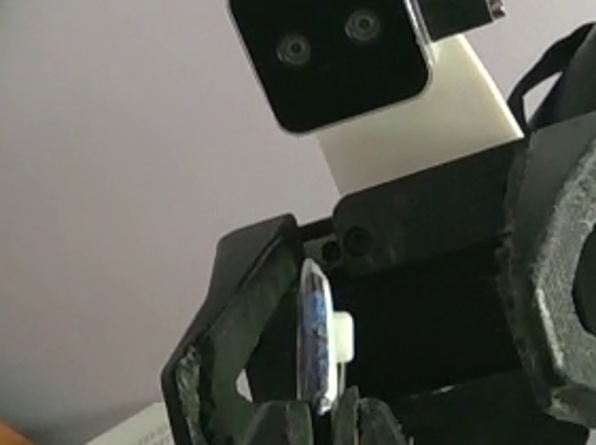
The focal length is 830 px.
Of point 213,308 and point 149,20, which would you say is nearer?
point 213,308

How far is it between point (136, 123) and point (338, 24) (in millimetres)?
600

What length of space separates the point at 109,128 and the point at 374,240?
24.40 inches

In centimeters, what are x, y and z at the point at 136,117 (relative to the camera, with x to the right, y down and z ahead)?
(-15.1, -9.9, 77.4)

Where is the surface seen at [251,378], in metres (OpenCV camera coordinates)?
(-0.011, 0.037, 0.201)

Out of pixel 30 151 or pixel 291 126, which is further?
pixel 30 151

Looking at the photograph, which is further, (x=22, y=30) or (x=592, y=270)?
(x=22, y=30)

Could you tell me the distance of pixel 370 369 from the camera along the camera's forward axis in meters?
0.205

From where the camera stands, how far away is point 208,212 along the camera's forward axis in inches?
30.43

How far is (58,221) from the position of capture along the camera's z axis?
811 millimetres

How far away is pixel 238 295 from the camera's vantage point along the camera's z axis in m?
0.161

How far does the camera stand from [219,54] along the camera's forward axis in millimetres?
744

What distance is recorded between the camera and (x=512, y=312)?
115mm

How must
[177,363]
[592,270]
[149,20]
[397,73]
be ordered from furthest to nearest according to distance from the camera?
[149,20]
[397,73]
[592,270]
[177,363]

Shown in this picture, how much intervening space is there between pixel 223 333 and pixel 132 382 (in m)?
0.696

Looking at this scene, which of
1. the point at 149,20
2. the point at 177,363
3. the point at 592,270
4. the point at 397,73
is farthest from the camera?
the point at 149,20

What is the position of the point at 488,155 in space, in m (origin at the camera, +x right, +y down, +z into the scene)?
(0.045, -0.016, 0.194)

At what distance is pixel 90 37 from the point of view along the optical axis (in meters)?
0.771

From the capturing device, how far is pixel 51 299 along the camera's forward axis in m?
0.825

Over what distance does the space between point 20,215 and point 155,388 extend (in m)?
0.215

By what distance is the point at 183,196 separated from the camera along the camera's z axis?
2.546 feet

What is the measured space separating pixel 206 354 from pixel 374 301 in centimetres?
7.2
